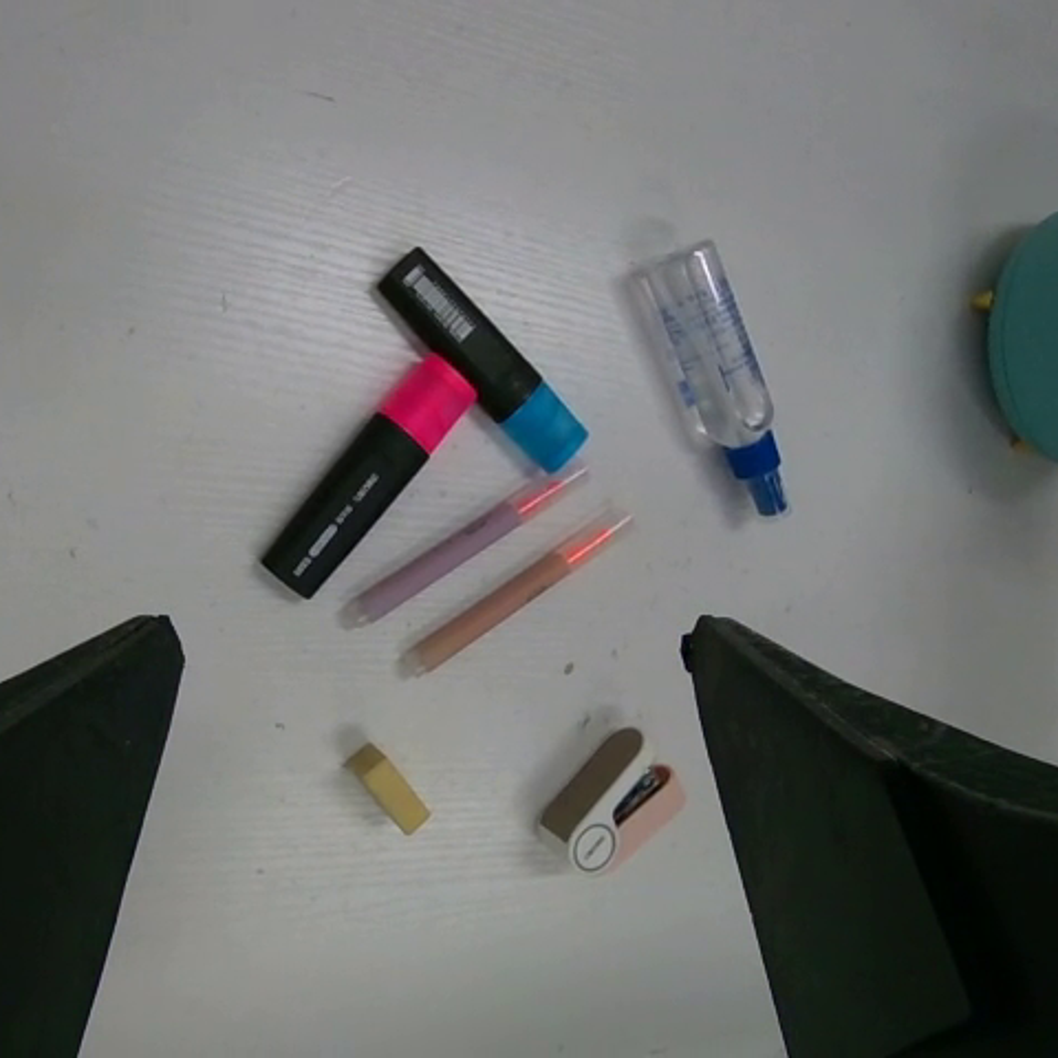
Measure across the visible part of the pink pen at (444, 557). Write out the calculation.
True size ~ 12.0 cm
Edge pixels: (346, 622), (582, 467)
Apparent size = sqrt((582 - 346)**2 + (622 - 467)**2) = 282 px
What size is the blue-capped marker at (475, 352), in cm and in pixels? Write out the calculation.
True size ~ 10.4 cm
Edge pixels: (394, 265), (571, 456)
Apparent size = sqrt((571 - 394)**2 + (456 - 265)**2) = 260 px
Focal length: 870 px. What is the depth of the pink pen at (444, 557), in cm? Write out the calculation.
Distance = focal length * true size / apparent size = 870 * 12.0 / 282 = 37.0 cm
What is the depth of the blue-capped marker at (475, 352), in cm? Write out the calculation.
Distance = focal length * true size / apparent size = 870 * 10.4 / 260 = 34.8 cm
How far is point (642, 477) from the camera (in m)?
0.394
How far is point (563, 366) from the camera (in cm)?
37.3
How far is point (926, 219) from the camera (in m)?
0.457
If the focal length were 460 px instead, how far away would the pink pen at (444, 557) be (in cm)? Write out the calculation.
Distance = focal length * true size / apparent size = 460 * 12.0 / 282 = 19.6 cm
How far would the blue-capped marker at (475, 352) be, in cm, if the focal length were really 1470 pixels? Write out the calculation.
Distance = focal length * true size / apparent size = 1470 * 10.4 / 260 = 58.8 cm
